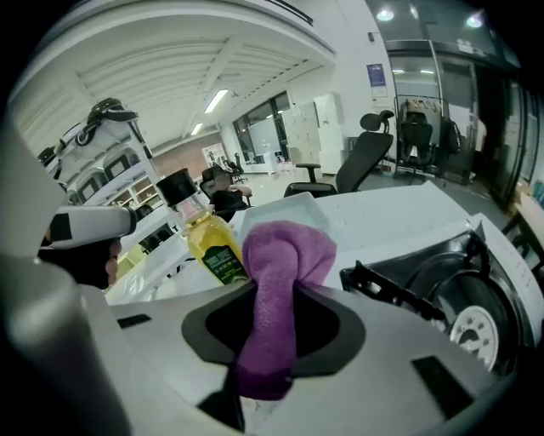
Estimate depth: the point at (326,180).
A. 104.6 inches
B. 57.6 inches
A.
What is the true 3D distance from the point at (286,140) to the point at (326,180)?
A. 185.6 inches
B. 86.6 inches
C. 40.4 inches
D. 397.7 inches
B.
Camera distance of the point at (274,301)?
A. 3.2 inches
B. 0.7 inches
C. 6.7 inches
D. 1.5 inches
A.
Check whether the distance from the camera to the point at (386,243) is below 4 inches.
A. Yes
B. No
B.
distance from camera to the point at (229,247)?
A. 5.4 inches
B. 10.8 inches
C. 7.6 inches
D. 3.8 inches
A.
Distance from the point at (229,247) to the point at (274,301)?
A. 1.3 inches
B. 3.1 inches
C. 2.0 inches
B.
Along the viewing direction, how far away is the point at (167,266)?
A. 50.5 inches
B. 34.5 inches
B.
Along the viewing direction, how far away is the point at (286,140)?
A. 149.1 inches
B. 573.0 inches
C. 292.3 inches
D. 1123.4 inches
A.
